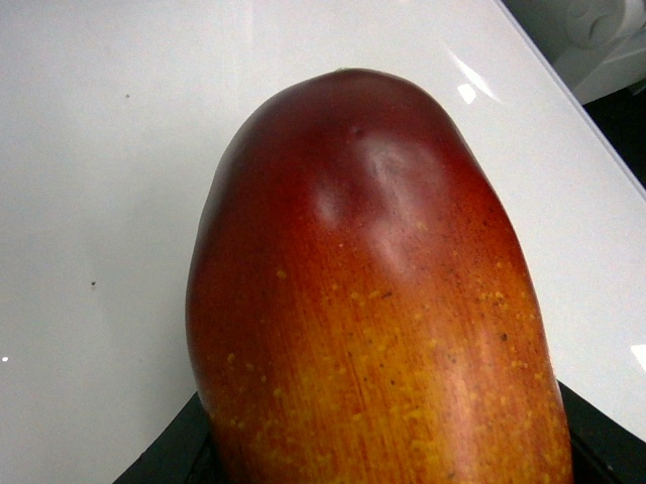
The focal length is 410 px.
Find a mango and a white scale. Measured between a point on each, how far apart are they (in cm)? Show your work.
Mango: at (374, 283), depth ≈ 6.0 cm
White scale: at (91, 202), depth ≈ 12.7 cm
Offset in the image plane ≈ 8.5 cm
Depth offset = 12.7 - 6.0 = 6.7 cm
Distance = √(offset in the image plane² + depth offset²) = √(8.5² + 6.7²) = 10.8 cm
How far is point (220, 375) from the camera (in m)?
0.065
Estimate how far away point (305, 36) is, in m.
0.172
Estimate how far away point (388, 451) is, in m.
0.056
